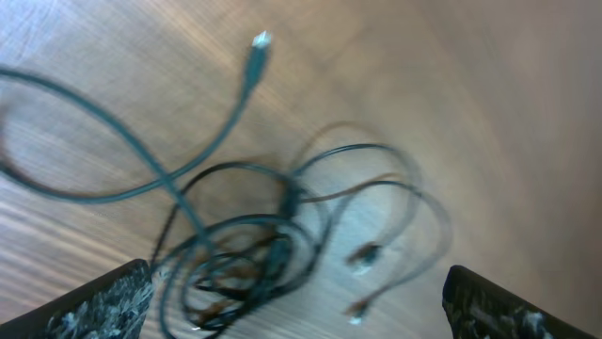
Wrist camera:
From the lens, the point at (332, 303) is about 0.306 meters away.
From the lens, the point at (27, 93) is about 0.162 meters away.
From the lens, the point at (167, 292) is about 0.230 meters away.
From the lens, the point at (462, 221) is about 0.354 meters away.
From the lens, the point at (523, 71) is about 0.319 meters away.
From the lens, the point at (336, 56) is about 0.228 meters away.
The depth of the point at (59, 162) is 0.177 meters.
